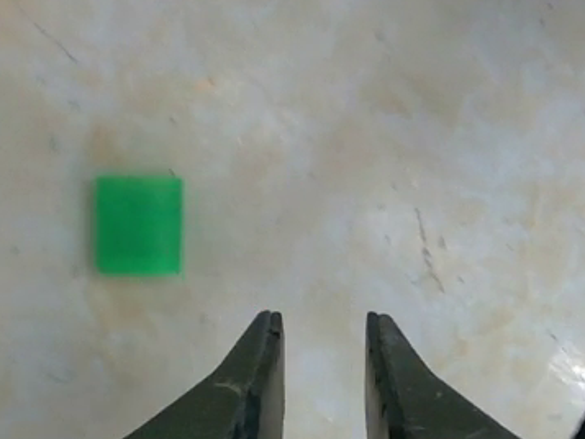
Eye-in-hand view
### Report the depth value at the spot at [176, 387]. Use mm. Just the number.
228

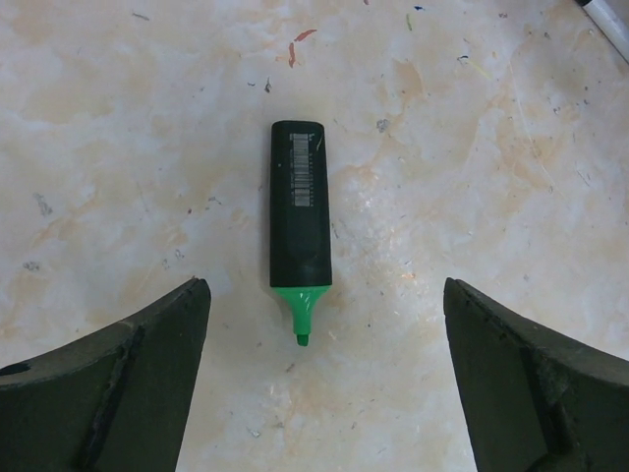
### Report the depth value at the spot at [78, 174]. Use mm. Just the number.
181

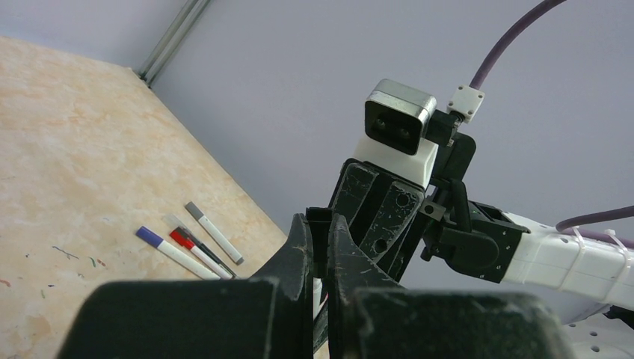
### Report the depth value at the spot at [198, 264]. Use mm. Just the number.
412

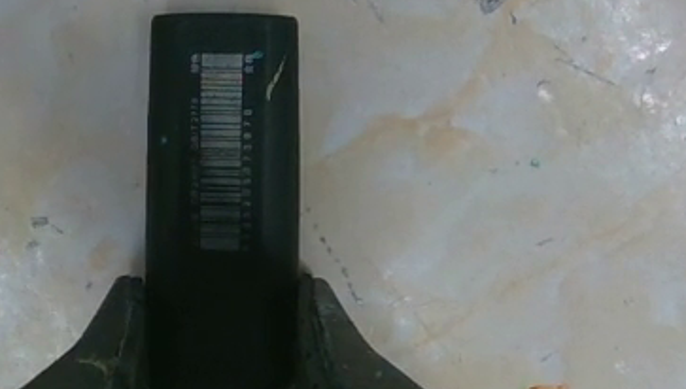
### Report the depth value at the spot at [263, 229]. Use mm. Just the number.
134

